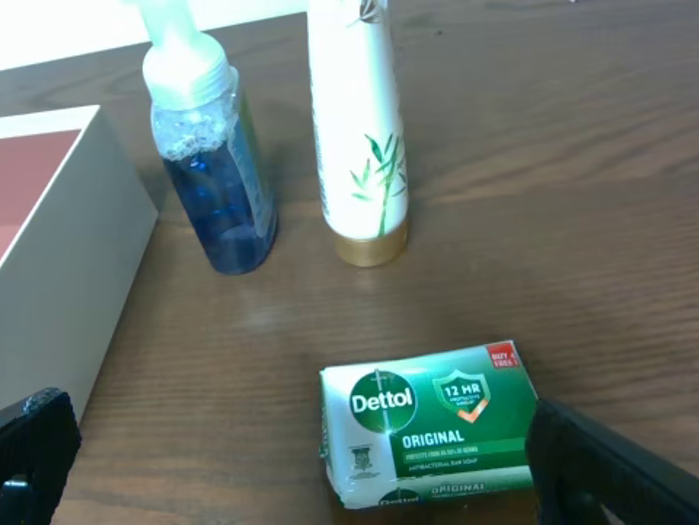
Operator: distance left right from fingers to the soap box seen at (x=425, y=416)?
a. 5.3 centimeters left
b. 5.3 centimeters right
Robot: b
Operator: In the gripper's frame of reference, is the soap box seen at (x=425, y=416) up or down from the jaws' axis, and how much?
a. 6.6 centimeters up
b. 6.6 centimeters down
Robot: b
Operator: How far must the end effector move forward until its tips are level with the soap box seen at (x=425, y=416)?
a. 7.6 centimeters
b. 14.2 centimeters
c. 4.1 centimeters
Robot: a
